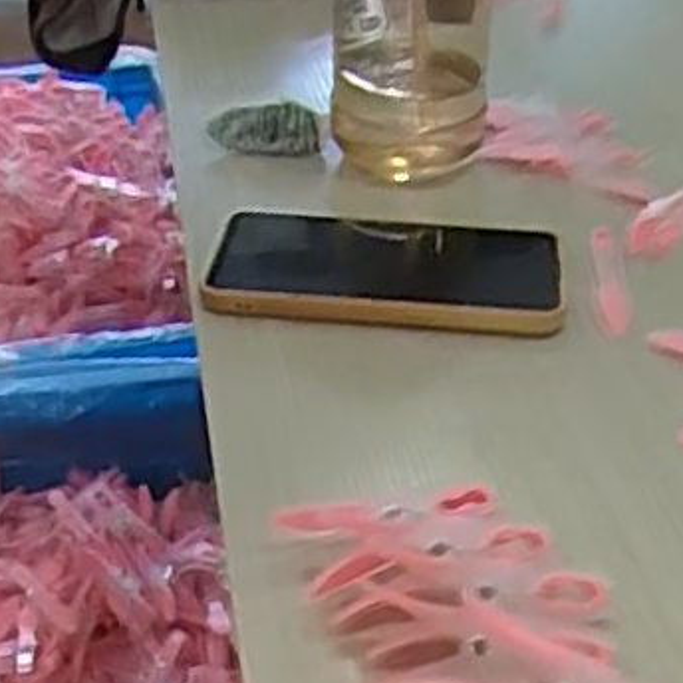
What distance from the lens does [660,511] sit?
41.9 centimetres

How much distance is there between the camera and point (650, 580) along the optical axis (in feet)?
1.27

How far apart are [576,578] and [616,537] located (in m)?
0.04

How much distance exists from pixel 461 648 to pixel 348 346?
0.18 meters

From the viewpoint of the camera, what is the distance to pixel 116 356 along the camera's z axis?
1035 mm

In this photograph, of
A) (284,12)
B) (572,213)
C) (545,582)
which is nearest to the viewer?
(545,582)

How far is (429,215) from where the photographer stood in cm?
58.2

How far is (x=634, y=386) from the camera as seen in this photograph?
0.47 metres

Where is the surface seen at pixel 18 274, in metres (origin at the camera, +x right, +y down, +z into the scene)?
(-0.303, -0.062, 1.151)

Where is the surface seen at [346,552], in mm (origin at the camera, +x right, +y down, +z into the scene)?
(2, 69, 387)

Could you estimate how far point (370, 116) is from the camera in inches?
23.99

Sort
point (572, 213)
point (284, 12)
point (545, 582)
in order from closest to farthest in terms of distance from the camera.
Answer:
point (545, 582) < point (572, 213) < point (284, 12)

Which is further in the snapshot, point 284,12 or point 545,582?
point 284,12

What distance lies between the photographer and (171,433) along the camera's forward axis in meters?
1.03

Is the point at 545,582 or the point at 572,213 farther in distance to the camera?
the point at 572,213

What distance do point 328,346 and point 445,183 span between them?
14.5 centimetres

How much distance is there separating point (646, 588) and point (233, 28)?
0.59 meters

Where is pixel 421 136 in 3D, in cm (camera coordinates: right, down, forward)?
(4.1, -10.3, 60.2)

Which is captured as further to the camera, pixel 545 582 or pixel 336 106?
pixel 336 106

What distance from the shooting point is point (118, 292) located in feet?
3.89

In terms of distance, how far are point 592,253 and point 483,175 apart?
8.9 centimetres

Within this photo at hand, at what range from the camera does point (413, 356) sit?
19.92 inches

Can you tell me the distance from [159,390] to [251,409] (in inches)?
20.86
